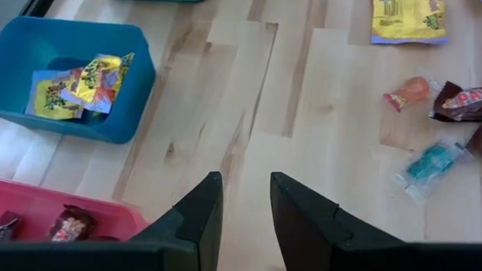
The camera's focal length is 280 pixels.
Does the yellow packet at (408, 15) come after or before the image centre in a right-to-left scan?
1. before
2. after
1. before
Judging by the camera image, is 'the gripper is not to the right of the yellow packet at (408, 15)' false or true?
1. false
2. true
2. true
